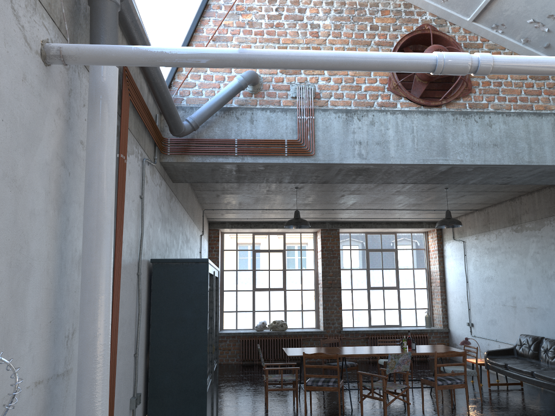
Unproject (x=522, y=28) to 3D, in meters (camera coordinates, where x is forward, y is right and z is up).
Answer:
(5.72, 2.92, 2.14)

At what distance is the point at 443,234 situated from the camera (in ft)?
46.1

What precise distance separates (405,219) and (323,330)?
3881 millimetres

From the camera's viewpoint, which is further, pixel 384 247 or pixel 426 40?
pixel 384 247

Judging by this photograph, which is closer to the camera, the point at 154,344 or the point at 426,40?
the point at 154,344

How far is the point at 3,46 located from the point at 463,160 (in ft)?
16.5

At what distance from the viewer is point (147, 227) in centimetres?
476

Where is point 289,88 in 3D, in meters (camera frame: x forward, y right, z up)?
(5.81, 0.15, 1.44)

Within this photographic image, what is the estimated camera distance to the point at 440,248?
46.3 feet

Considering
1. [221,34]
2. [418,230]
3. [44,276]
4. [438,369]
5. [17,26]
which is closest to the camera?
[17,26]

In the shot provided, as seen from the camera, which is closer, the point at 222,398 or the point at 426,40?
the point at 426,40

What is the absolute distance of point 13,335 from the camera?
196 centimetres

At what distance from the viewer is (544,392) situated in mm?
9071

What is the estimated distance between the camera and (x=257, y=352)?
1301cm

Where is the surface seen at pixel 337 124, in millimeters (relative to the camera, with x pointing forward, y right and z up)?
(5668, 713, 987)

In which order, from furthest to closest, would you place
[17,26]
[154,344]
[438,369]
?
[438,369] > [154,344] > [17,26]

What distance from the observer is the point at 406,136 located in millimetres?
5705

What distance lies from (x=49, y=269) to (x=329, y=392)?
804cm

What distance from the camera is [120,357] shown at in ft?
12.1

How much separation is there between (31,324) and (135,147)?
233cm

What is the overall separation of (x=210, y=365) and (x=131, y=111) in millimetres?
3120

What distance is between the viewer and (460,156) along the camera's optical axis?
571 cm

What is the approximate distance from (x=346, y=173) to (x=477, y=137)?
1611 millimetres
